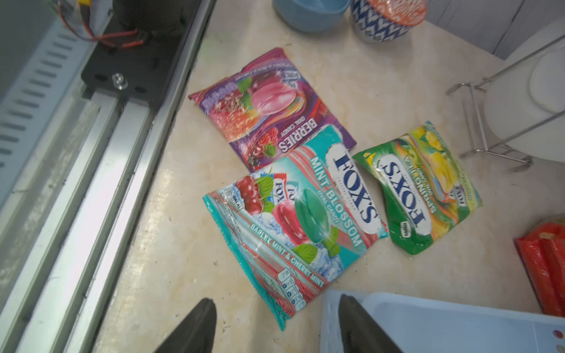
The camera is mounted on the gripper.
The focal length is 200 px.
The spot at 336,299 has a depth from the camera of 18.7 centimeters.
Relative to the camera, the spot at 106,22 sits at a depth of 19.9 centimeters.
Looking through the camera, the spot at 440,39 is about 37.2 centimeters away.
